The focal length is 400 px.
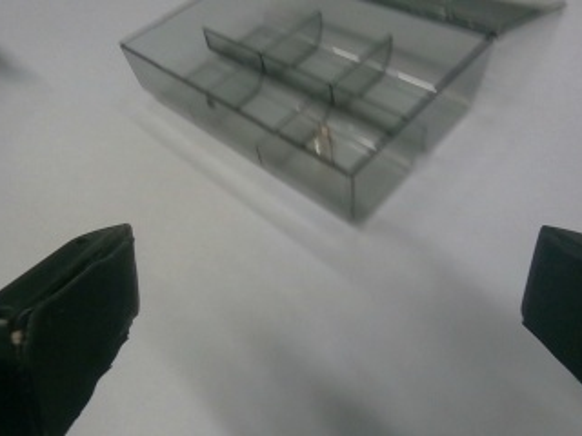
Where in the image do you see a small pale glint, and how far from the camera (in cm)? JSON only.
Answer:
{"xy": [322, 140], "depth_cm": 23.3}

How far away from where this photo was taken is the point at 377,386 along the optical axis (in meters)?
0.16

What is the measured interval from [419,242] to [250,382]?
0.10 m

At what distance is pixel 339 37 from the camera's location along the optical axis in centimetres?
27.5

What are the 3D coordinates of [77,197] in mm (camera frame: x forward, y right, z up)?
(235, -128, 13)

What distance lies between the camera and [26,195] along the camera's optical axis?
24.2 cm

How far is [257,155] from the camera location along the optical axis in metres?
0.22

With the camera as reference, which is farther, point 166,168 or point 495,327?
point 166,168

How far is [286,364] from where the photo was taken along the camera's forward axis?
165 mm

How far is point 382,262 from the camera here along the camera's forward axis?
186mm

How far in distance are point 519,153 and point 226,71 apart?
0.650 ft

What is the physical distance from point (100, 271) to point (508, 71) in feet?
0.89

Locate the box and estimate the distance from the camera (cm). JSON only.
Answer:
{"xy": [311, 89], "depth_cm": 25.4}

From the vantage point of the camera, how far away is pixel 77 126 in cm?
27.4

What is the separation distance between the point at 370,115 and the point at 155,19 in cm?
23.1

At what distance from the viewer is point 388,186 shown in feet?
0.66

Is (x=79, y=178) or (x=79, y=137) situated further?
(x=79, y=137)

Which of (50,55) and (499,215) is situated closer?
(499,215)

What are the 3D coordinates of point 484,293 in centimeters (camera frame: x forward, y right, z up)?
(17.1, 8.4, -3.3)
